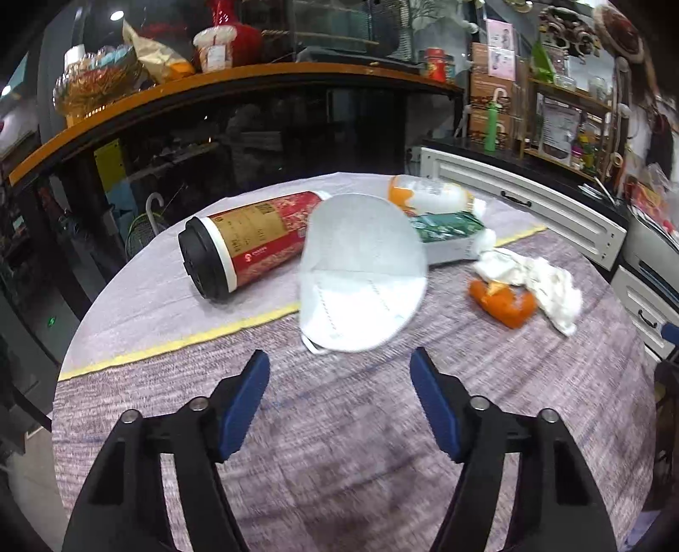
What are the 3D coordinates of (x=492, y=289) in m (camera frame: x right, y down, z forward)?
(0.153, 0.004, 0.230)

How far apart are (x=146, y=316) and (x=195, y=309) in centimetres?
7.0

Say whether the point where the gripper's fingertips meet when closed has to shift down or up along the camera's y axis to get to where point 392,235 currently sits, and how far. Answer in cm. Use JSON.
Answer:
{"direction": "up", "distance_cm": 7.8}

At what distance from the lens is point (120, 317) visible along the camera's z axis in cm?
23.8

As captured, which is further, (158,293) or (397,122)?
(397,122)

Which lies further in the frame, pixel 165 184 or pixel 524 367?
pixel 165 184

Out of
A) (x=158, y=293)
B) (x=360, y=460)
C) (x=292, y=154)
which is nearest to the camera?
(x=360, y=460)

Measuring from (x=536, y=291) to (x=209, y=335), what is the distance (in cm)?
32.7

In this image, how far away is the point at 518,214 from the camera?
0.391 metres

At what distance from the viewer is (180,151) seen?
48.63 inches

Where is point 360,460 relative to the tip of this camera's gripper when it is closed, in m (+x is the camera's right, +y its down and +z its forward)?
(0.013, 0.075, 0.006)

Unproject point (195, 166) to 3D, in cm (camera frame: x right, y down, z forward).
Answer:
(-88.9, -73.3, 130.7)

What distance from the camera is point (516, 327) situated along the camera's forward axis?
203mm

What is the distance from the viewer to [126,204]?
0.829 m

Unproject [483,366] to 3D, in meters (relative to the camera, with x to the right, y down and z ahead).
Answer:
(0.116, 0.065, 0.180)

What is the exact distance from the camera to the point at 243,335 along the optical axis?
220 mm

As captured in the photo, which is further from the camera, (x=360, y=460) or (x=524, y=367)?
(x=524, y=367)

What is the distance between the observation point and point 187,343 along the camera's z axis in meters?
0.213

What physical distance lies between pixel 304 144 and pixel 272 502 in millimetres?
1782

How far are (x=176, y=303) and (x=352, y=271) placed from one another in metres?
0.203

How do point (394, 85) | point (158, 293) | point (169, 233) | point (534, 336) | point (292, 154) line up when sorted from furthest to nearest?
point (292, 154), point (394, 85), point (169, 233), point (158, 293), point (534, 336)

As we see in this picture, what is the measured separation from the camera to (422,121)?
1174 mm

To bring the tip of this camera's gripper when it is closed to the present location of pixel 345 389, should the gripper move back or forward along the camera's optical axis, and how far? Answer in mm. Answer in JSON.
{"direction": "forward", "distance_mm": 47}

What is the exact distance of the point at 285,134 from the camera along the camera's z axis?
1509 mm

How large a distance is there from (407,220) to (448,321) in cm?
9.7

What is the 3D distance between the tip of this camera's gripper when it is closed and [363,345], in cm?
7.7

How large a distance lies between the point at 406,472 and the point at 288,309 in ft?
0.571
